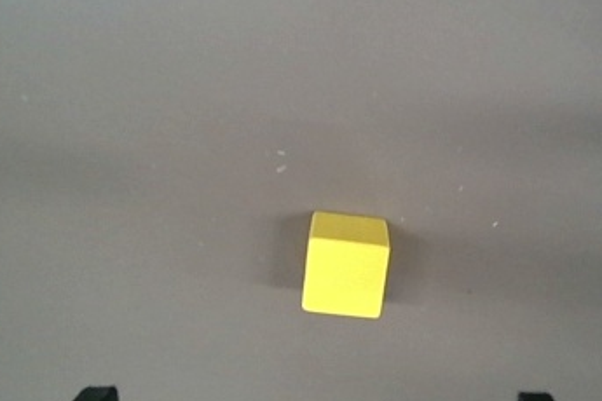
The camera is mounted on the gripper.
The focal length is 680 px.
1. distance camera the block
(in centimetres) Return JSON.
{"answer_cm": 41.2}
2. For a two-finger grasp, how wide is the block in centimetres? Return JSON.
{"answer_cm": 5.0}
